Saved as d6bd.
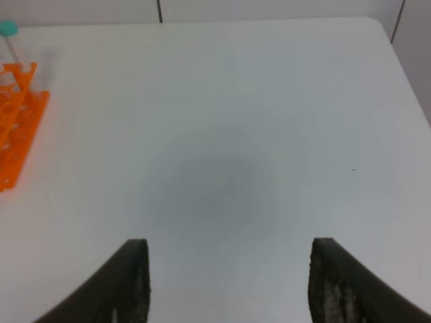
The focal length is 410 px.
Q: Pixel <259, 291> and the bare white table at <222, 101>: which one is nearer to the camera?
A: Pixel <259, 291>.
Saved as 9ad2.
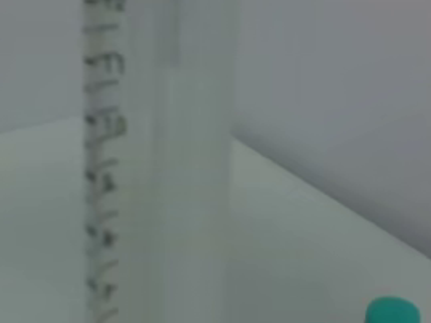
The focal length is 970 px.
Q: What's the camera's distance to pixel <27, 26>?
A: 31.4 inches.
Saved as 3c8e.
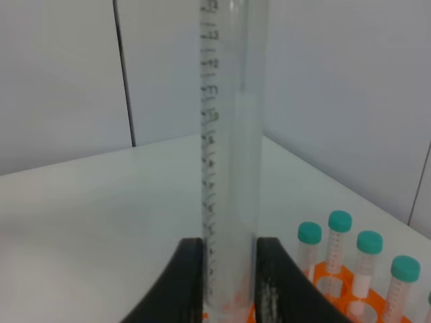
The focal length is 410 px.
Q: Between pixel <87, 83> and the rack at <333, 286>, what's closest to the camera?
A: The rack at <333, 286>.
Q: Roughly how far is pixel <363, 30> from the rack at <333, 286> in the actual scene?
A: 15.1 inches.
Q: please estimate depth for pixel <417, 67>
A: 21.1 inches.
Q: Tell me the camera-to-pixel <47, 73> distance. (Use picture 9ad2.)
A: 32.5 inches.
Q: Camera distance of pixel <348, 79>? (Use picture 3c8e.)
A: 25.6 inches.
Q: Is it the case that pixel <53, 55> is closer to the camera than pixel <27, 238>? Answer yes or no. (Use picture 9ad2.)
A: No.
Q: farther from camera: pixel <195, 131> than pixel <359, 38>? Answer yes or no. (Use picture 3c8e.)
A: Yes.
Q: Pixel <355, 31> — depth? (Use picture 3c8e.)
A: 24.3 inches.
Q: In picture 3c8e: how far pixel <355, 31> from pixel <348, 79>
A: 2.9 inches.
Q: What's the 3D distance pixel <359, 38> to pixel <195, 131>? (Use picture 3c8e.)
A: 14.7 inches.
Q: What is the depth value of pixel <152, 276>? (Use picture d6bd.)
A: 15.2 inches.
